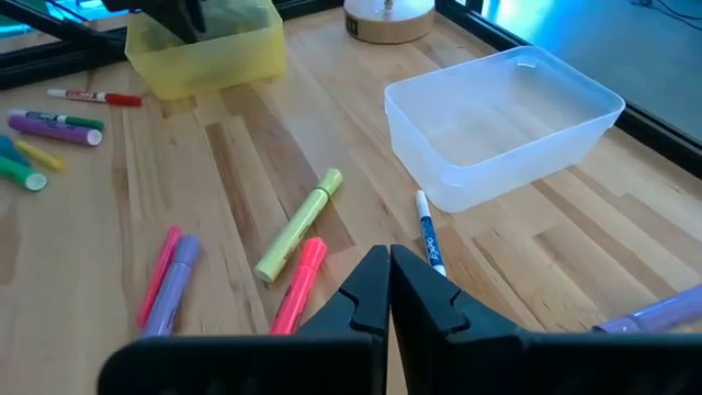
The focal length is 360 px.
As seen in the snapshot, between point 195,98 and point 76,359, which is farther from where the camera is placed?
point 195,98

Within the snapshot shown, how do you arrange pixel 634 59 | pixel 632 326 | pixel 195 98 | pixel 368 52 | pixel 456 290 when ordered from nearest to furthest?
pixel 456 290 → pixel 632 326 → pixel 195 98 → pixel 368 52 → pixel 634 59

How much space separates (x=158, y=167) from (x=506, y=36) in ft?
1.55

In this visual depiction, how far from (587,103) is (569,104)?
0.02 meters

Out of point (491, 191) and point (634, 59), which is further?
point (634, 59)

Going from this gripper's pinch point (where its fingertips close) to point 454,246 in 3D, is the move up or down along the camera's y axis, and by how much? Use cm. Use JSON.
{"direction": "down", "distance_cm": 2.3}

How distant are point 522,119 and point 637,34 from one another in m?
2.73

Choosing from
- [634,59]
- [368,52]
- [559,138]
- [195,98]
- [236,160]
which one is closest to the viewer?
[559,138]

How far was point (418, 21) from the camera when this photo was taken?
514mm

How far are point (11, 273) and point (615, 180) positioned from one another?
54.9cm

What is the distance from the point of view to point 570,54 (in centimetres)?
218.9

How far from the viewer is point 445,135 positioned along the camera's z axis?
1.260 feet

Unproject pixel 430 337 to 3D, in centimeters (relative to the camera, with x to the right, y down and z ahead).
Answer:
(1.3, 2.5, 6.3)

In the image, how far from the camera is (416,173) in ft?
1.10

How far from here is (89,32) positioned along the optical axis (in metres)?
0.49

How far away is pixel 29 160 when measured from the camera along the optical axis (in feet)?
1.26

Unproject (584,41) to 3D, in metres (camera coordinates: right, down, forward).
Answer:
(1.469, -1.014, 2.281)

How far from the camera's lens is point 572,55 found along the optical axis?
2.18 meters

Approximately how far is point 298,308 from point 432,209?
148 millimetres

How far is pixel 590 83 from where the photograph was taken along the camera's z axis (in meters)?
0.33

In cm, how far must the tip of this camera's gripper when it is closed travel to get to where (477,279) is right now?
19.3

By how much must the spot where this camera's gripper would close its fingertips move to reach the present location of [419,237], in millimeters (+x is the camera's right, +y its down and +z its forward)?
(42, 17, 196)

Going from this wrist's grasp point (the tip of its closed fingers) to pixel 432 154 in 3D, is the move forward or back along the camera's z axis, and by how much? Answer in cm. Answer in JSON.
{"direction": "forward", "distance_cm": 17.2}

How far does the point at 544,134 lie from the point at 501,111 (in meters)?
0.05

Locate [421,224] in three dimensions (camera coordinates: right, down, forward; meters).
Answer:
(0.054, 0.024, 0.305)

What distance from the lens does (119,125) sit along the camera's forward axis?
0.43 meters

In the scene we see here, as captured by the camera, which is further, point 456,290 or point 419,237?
point 419,237
